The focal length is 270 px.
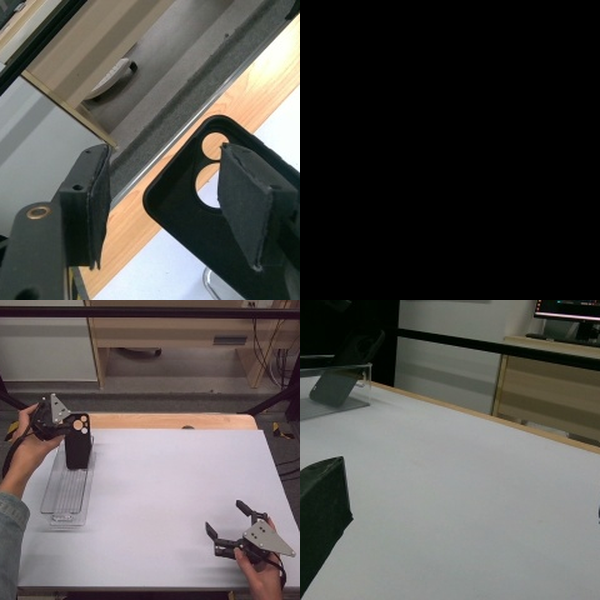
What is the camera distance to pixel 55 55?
113.3 cm

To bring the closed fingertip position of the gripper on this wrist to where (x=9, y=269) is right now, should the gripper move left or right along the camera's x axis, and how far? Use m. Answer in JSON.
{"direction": "left", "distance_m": 0.032}

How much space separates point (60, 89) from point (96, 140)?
1.033 feet

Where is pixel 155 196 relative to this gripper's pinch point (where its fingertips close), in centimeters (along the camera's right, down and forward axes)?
(-0.1, 2.2, 5.8)

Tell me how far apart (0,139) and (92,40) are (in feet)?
1.923

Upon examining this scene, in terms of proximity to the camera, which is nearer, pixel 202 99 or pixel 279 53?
pixel 279 53

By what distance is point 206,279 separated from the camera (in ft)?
0.804

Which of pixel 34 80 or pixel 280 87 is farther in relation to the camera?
pixel 34 80

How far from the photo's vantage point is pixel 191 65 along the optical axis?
1.485 metres

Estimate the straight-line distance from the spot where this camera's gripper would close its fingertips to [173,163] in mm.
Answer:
59

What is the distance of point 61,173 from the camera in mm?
1375

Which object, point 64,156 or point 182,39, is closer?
point 64,156

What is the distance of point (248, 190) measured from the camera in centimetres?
8.1

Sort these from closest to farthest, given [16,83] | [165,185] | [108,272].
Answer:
[165,185], [108,272], [16,83]

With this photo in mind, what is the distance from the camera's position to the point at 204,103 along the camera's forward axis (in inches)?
50.68

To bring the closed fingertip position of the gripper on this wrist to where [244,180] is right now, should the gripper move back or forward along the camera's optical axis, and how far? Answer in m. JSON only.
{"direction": "back", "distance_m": 0.030}

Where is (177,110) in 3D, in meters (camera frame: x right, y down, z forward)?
(0.133, -0.197, 1.367)

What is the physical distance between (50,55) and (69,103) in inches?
9.03

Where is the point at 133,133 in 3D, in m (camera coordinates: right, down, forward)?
(-0.093, -0.091, 1.470)

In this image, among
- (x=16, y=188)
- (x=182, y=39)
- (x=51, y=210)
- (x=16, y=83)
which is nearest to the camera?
(x=51, y=210)

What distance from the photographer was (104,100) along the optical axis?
71.83 inches

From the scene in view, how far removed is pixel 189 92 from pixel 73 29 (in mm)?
623

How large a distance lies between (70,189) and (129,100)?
63.57 inches

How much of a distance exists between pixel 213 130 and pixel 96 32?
45.38 inches

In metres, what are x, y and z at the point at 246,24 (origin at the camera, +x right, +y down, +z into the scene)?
(0.498, -0.648, 1.412)

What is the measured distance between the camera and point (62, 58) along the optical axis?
1154 mm

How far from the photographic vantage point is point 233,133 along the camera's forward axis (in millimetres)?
174
